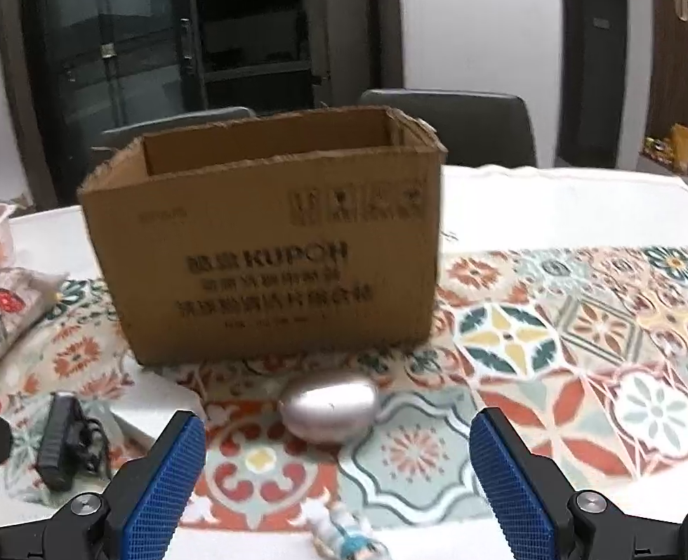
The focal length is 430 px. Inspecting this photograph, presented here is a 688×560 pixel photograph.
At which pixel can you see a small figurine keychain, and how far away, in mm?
(354, 549), 164 mm

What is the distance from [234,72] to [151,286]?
324.7 cm

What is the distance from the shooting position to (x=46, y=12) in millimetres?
1171

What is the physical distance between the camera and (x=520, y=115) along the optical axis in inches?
31.48

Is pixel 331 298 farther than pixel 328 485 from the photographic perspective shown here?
Yes

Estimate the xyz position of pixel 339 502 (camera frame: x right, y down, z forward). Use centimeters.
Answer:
(-0.2, 11.9, 21.1)

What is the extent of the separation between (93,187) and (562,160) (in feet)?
12.448

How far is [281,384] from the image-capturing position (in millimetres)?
292

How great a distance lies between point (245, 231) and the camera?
0.832ft

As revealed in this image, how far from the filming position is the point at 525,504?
0.076 meters

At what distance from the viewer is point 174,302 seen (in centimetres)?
27.7

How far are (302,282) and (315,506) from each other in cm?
13.8

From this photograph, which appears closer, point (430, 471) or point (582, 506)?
point (582, 506)

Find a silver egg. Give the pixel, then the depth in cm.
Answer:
[330, 405], 23.9 cm

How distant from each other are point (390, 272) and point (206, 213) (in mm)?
121

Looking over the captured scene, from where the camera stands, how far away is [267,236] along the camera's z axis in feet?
0.842

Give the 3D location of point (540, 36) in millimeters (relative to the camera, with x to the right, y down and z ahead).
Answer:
(698, -871, 1246)

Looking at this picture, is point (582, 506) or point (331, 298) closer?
point (582, 506)

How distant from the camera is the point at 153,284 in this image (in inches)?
10.54
